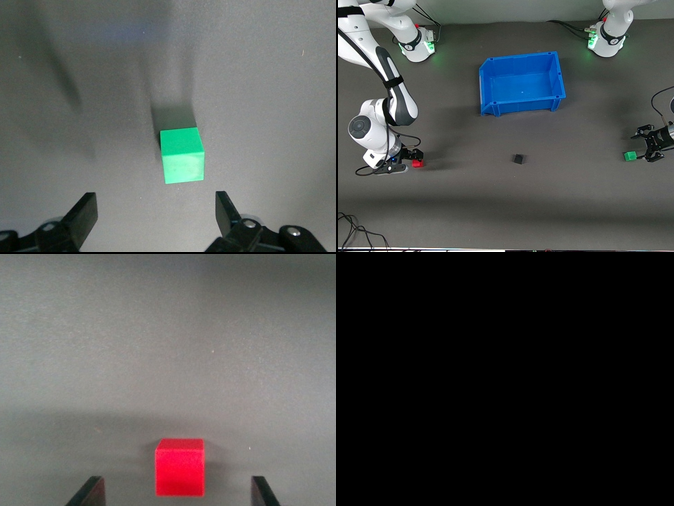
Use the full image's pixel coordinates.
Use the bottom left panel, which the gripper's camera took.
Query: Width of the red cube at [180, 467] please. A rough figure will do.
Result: 4 centimetres
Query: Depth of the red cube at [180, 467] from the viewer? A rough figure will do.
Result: 19 centimetres
